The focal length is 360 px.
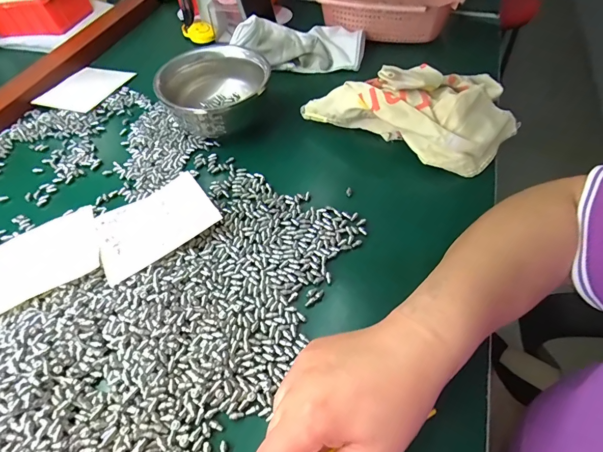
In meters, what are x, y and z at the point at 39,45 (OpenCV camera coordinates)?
(-0.412, -0.284, 0.564)

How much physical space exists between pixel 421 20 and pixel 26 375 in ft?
1.913

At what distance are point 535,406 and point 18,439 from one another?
14.44 inches

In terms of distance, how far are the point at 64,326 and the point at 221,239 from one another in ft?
0.464

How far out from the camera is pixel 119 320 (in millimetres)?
289

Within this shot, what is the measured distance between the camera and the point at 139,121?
0.450 metres

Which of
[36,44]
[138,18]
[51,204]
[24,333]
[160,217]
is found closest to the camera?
[24,333]

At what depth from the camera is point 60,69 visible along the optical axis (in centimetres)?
51.7

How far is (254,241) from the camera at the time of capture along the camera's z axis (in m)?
0.337

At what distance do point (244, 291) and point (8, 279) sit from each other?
0.212 meters

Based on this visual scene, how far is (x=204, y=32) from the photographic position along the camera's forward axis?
1.834 ft

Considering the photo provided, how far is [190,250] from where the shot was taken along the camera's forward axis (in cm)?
33.0

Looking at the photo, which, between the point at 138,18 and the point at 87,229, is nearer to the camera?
the point at 87,229

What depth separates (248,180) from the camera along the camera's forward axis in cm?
38.4

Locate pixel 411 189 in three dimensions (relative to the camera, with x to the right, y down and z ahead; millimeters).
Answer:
(127, -42, 414)

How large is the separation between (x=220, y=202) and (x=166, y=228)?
59 millimetres

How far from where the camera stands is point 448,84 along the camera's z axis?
38.1 centimetres

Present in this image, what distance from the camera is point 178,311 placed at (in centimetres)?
29.0

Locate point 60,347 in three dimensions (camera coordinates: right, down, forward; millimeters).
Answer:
(-186, 94, 277)

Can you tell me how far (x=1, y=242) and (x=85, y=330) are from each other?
0.155 metres

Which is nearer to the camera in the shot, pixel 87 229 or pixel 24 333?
pixel 24 333

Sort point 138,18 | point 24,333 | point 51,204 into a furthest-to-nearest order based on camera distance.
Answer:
point 138,18, point 51,204, point 24,333
